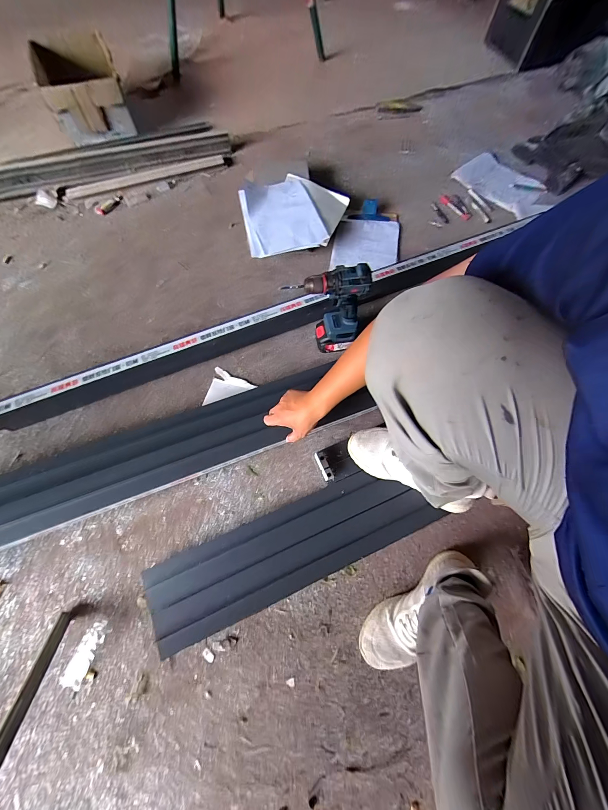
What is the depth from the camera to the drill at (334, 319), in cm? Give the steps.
Edge pixels: (313, 275), (344, 350)
Actual size across the line of sight: about 19.9 cm
Apparent size = sqrt((344 - 313)^2 + (350 - 275)^2) = 81 px
Focal length: about 290 px
Distance from the camera = focal length * actual size / apparent size = 290 * 19.9 / 81 = 71.2 cm
